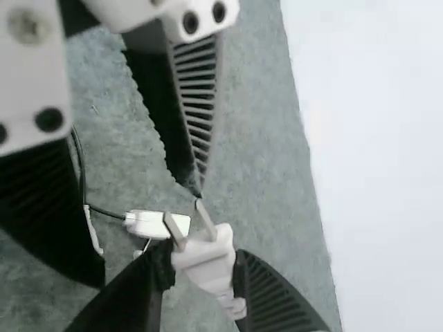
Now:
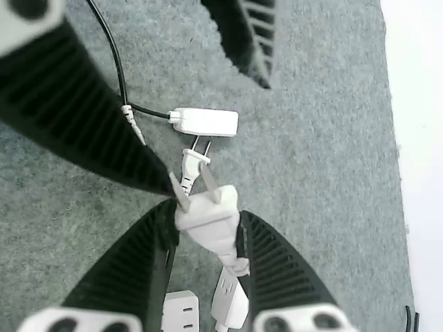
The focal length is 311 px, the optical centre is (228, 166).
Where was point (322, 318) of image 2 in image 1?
on the gripper
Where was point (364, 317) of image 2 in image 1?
out of view
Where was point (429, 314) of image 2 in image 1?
out of view
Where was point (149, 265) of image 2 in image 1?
on the gripper
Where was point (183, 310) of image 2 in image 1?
out of view
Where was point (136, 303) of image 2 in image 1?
on the gripper
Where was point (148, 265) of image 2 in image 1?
on the gripper
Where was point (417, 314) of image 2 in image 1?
out of view
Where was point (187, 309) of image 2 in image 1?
out of view
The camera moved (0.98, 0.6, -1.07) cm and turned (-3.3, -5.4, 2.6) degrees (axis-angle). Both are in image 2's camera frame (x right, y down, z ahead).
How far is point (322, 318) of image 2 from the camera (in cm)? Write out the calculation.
Same point in image 1: it moves with the camera, so can't triangulate
Depth ~ 7.3 cm
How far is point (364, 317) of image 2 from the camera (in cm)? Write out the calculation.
Same point in image 1: out of view, so can't triangulate
Depth ~ 39.1 cm
